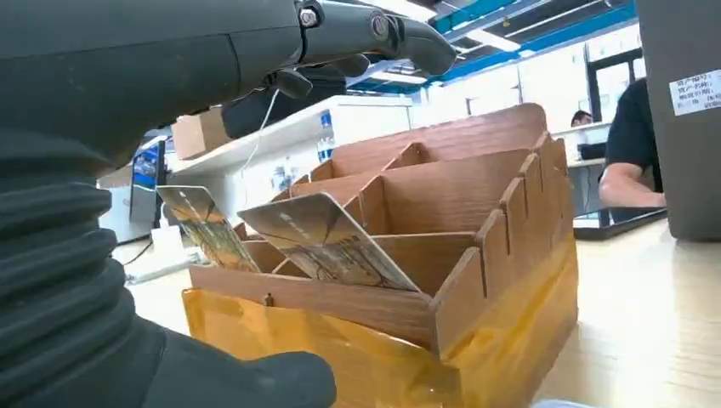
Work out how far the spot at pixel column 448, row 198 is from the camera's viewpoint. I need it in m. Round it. 0.24 metres.
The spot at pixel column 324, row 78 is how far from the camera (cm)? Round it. Somewhere near 76 centimetres.
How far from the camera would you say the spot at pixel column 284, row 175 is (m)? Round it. I'd estimate 0.98 metres.
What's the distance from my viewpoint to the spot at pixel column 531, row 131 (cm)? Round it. Looks like 24 centimetres.
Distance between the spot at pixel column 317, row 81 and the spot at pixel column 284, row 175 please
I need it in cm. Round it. Looks like 31 centimetres.
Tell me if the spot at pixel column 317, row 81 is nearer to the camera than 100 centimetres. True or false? True.
